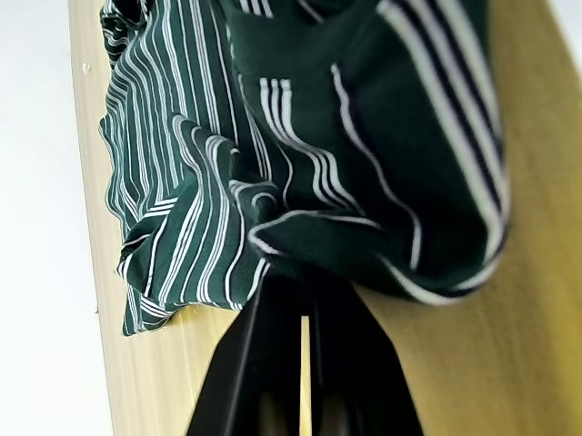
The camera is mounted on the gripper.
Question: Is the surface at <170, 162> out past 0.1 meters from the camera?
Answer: Yes

